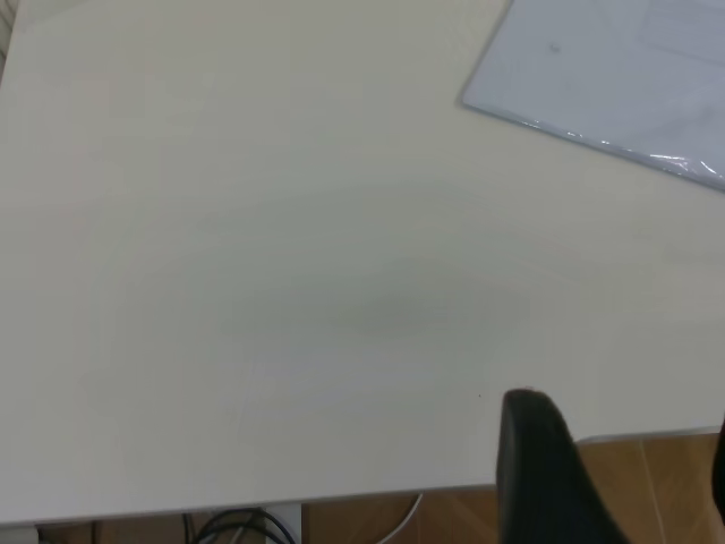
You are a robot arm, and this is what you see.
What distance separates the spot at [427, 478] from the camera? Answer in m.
0.444 meters.

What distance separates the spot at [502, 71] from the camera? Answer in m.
0.585 meters.

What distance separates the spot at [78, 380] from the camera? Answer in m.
0.486 meters.

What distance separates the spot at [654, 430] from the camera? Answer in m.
0.452 meters.

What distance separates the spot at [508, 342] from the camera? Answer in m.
0.483 meters.

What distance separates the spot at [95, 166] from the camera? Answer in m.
0.565 meters.

